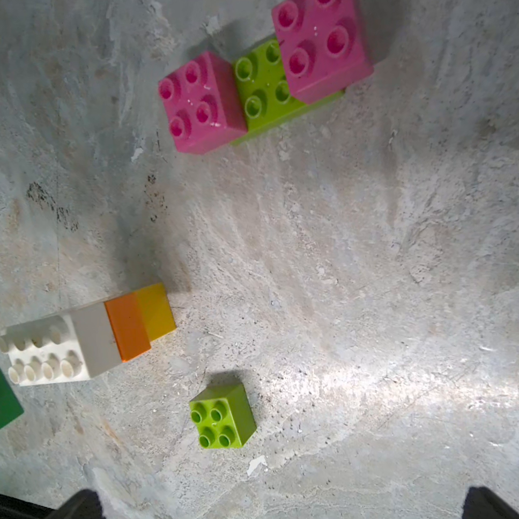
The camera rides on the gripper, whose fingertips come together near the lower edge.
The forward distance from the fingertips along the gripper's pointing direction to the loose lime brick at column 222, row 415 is 10 cm.
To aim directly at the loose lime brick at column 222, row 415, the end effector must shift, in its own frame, down.
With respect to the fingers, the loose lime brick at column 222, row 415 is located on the left.
